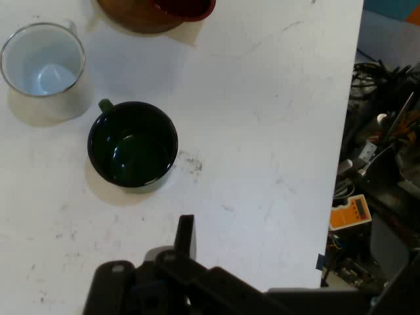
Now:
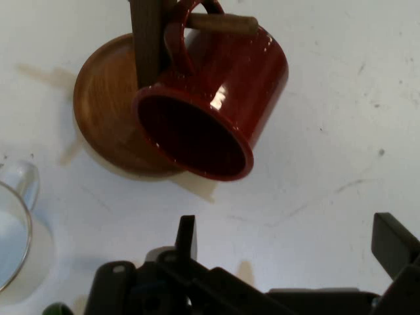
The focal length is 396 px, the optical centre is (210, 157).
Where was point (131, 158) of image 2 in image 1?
[136, 20]
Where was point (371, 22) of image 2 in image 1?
out of view
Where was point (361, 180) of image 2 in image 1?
[300, 20]
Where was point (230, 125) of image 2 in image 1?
out of view
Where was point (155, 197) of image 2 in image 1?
[156, 47]
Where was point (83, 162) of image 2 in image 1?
[103, 28]
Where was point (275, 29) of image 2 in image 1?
out of view
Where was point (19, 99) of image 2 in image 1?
out of view
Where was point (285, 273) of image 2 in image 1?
[250, 86]
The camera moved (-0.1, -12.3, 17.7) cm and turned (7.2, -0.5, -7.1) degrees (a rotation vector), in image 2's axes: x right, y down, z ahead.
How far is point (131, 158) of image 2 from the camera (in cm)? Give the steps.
In image 1: (136, 20)
Lens distortion: small
Without the rotation = (136, 20) rotated by (-7.2, 0.5, 7.1) degrees = (156, 66)
Parallax in y = 66 - 158 = -92 px
Pixels from centre = 66 - 157 = -91 px
Depth = (focal length * move down - pixels from centre * move ahead) / parallax = (396 * (-12.3) - (-91) * 17.7) / (-92) = (-4870.8 - (-1610.7)) / (-92) = -3260.1 / (-92) = 35.4 cm
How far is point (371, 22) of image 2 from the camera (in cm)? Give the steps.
In image 1: out of view, so can't triangulate
Estimated depth ~ 46.2 cm
